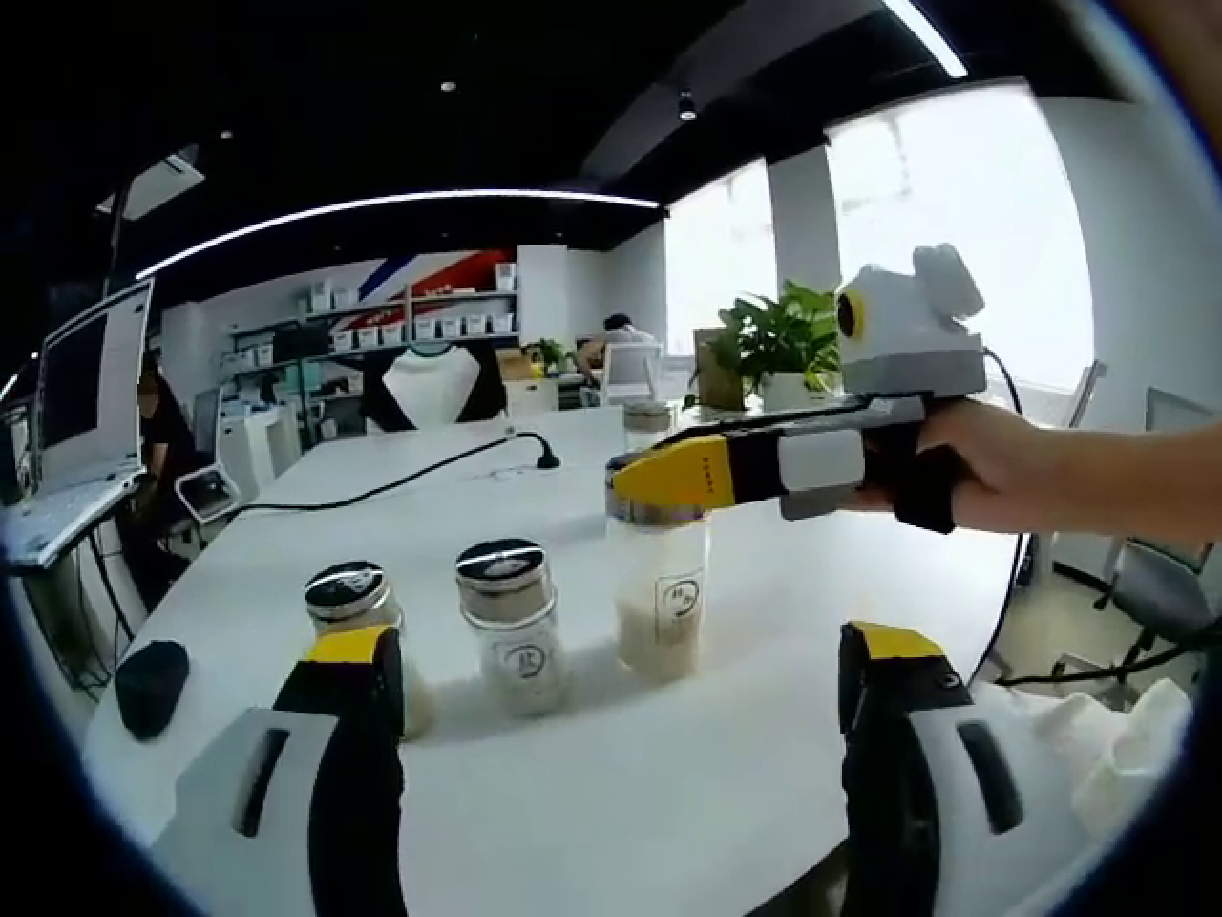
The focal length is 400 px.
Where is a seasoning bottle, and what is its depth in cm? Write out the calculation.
Position in the image: (655, 543)
Endpoints: (615, 570), (704, 565)
Size in pixels = √((704 − 615)² + (570 − 565)²) = 89 px
True size ≈ 4.4 cm
Distance from the camera = focal length × true size / size in pixels = 400 × 4.4 / 89 = 19.8 cm
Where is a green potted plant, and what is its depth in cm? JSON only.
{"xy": [778, 342], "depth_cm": 89.5}
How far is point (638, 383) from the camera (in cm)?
252.3
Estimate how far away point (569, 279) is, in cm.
502.1
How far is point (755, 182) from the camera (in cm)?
270.8
